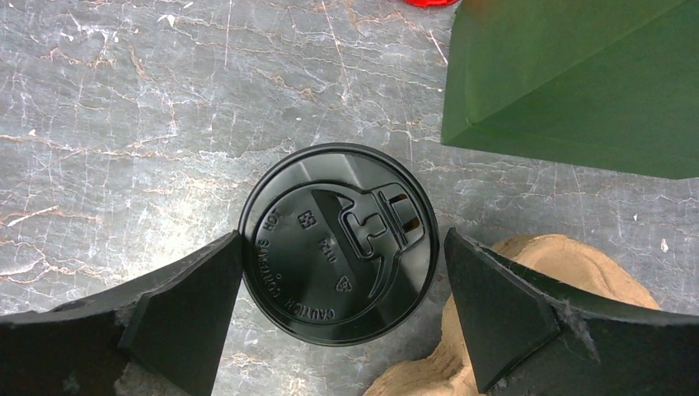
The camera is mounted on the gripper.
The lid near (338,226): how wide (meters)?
0.080 m

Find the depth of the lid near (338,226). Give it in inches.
5.7 in

